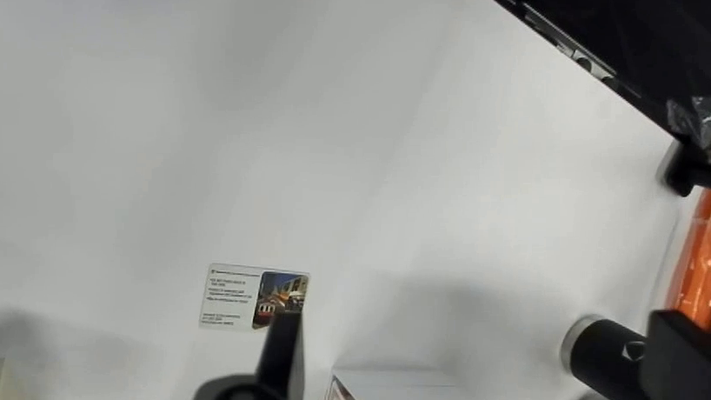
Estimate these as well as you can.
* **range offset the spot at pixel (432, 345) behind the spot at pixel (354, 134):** 7.8 cm
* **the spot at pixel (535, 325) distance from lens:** 63.5 cm
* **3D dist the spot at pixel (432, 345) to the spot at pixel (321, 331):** 11.6 cm
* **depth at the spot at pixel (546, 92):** 57.2 cm
